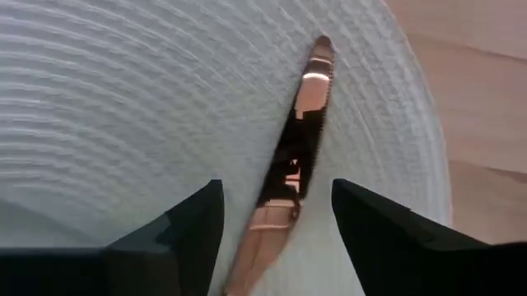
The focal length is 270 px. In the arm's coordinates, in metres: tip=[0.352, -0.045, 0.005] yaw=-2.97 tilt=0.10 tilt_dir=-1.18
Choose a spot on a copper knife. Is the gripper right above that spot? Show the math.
Copper knife: pixel (298, 156)
Going straight down, the gripper lands at: (287, 185)
Gap right in the image ≈ 0.004 m
Gap up in the image ≈ 0.013 m
Image right, in the arm's axes = (cos(yaw), sin(yaw)) = (cos(-2.97), sin(-2.97)) = (-0.985, -0.171)
Image up, in the arm's axes = (-sin(yaw), cos(yaw)) = (0.171, -0.985)
Move = gap right * image right + gap up * image up = 0.004 * (-0.985, -0.171) + 0.013 * (0.171, -0.985) = (-0.002, -0.013) m
Target = tip + move = (0.352, -0.045) + (-0.002, -0.013) = (0.350, -0.058) m
Distance to move = sqrt((-0.002)^2 + (-0.013)^2) = 0.013 m
Lined up (within 0.02 m)? 0.013 < 0.02, so yes
